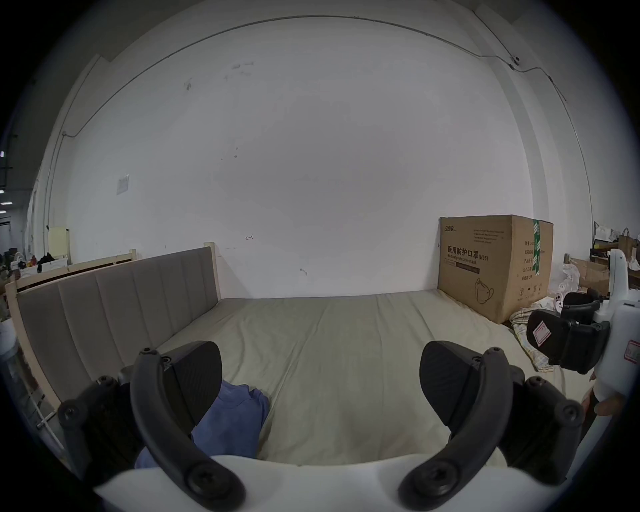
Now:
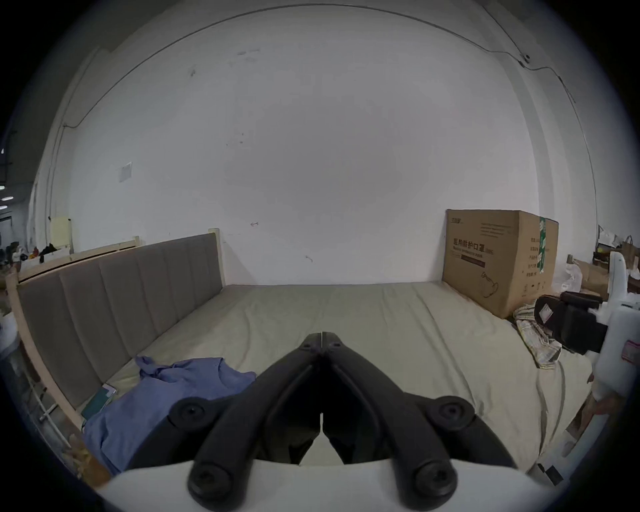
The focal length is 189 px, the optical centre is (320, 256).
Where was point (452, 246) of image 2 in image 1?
[447, 254]
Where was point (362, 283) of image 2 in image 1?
[357, 294]
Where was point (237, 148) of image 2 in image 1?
[231, 162]
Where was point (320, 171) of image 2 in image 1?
[313, 184]
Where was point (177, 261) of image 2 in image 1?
[172, 275]
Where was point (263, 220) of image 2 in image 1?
[257, 233]
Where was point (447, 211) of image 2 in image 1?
[440, 219]
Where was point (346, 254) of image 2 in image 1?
[340, 266]
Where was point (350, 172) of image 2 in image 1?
[342, 184]
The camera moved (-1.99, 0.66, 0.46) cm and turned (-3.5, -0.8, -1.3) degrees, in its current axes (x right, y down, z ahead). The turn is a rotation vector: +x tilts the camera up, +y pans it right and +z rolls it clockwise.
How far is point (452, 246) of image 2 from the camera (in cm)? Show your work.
In image 1: (447, 254)
Lens distortion: too large to triangulate
Depth by eye: about 103.8 cm
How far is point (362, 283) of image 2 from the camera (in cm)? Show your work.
In image 1: (357, 294)
Lens distortion: small
Without the rotation = (357, 294) rotated by (3.5, 0.8, 1.3) degrees = (359, 283)
Shift in x = 359 - 362 = -3 px, too small to triangulate
Depth by eye: about 117.9 cm
